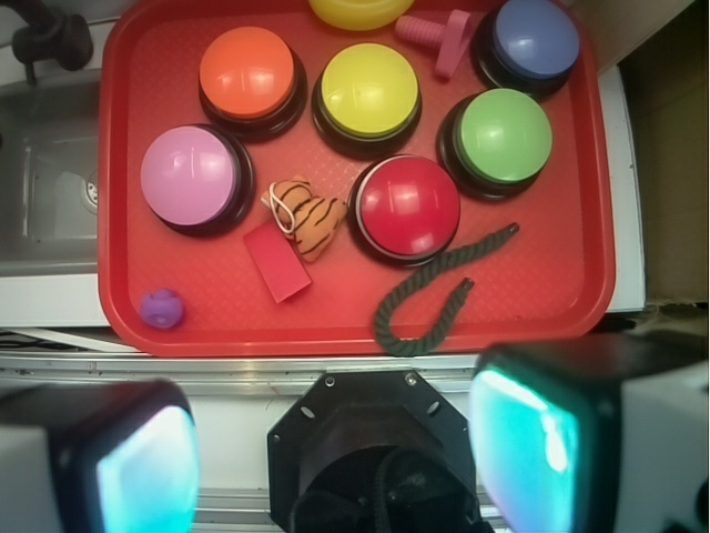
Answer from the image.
Checking: how far is the orange striped plush toy from my camera right now, in cm? Leave out the unit. 25.4
Give me the range from the camera to the spot at pixel [178, 252]. Give it in cm. Leave out the unit. 28.8
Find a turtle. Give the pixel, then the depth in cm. not in frame
How far does the spot at pixel [271, 106] lie from the point of view of this shot, in cm? Leave out the unit. 26.2
Point to a red tray, then give the depth in cm. [566, 277], 29.4 cm
In this picture, how far from the camera is the red wedge block, in cm? Leave out the unit. 27.3
